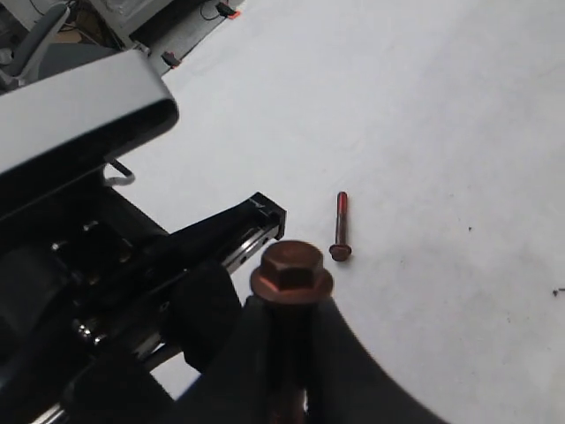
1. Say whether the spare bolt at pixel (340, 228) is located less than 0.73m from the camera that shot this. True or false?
True.
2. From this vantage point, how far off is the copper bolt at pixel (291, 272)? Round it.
0.10m.
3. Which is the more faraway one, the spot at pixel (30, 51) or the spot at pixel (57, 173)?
The spot at pixel (30, 51).
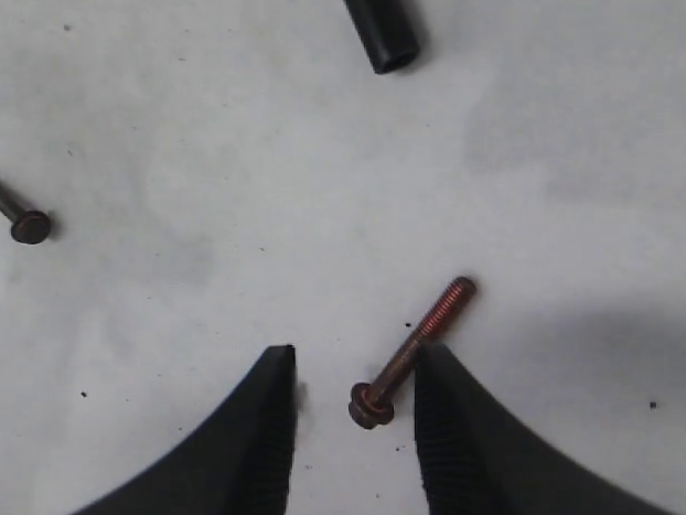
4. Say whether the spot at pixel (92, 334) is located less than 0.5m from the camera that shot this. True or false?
True.
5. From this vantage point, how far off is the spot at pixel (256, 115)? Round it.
0.23m.
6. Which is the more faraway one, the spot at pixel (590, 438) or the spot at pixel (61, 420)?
The spot at pixel (61, 420).
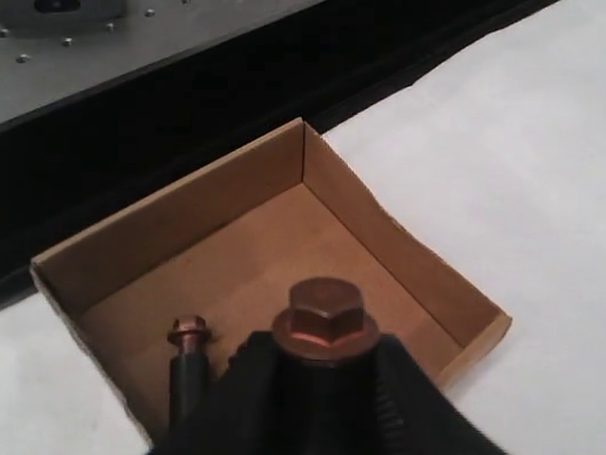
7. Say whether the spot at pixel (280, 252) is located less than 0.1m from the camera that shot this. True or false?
False.
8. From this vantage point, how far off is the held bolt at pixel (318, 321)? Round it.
0.10m.
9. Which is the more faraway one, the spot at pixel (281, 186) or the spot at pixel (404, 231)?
The spot at pixel (281, 186).
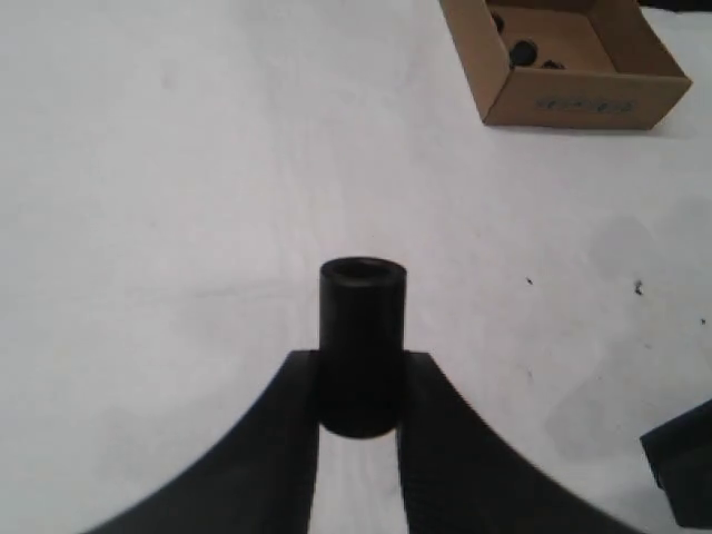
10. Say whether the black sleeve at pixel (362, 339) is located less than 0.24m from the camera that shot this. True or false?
True.
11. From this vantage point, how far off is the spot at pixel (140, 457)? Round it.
0.24m.
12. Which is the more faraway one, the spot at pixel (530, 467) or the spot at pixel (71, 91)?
The spot at pixel (71, 91).
